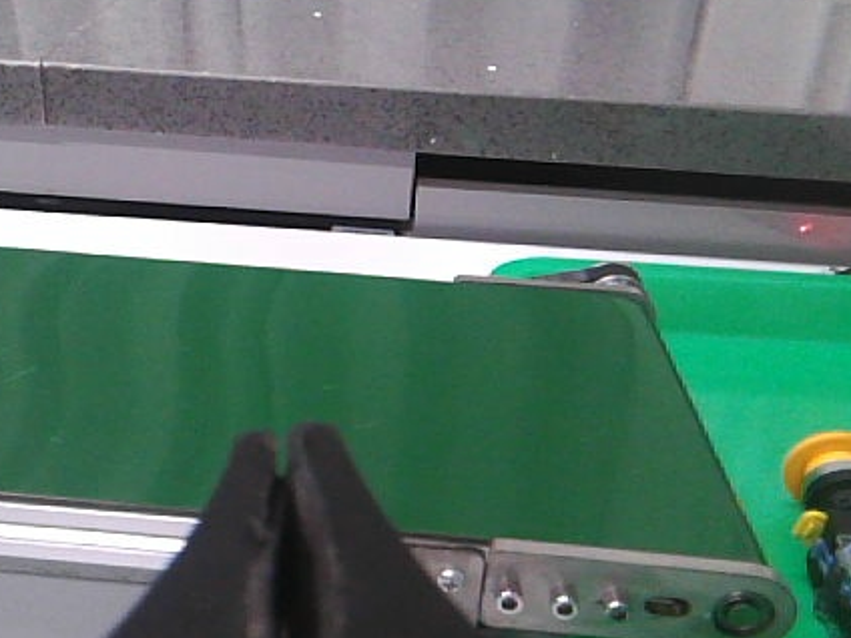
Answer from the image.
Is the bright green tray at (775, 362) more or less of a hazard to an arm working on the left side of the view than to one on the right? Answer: less
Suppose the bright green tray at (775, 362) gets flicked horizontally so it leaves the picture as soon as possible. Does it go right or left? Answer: right
